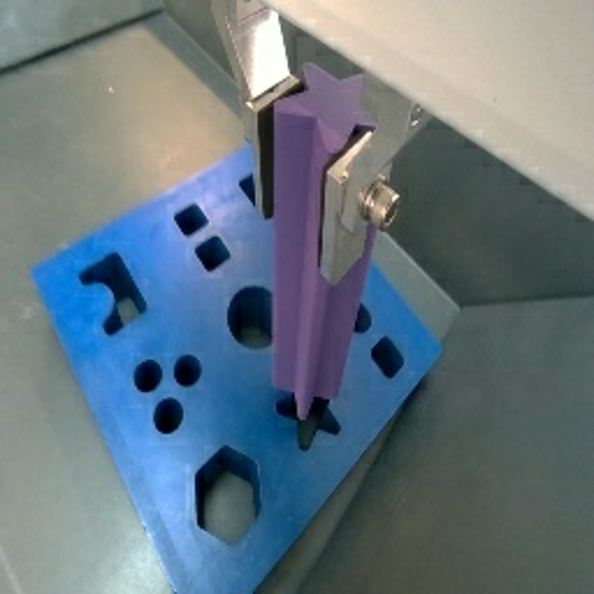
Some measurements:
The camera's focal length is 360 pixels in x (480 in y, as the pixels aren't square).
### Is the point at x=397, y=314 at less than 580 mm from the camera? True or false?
true

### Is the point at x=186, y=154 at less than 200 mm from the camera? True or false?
false

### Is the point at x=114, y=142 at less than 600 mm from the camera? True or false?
true

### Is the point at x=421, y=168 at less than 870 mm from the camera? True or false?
true

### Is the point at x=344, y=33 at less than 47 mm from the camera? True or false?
false

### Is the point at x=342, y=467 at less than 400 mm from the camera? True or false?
true

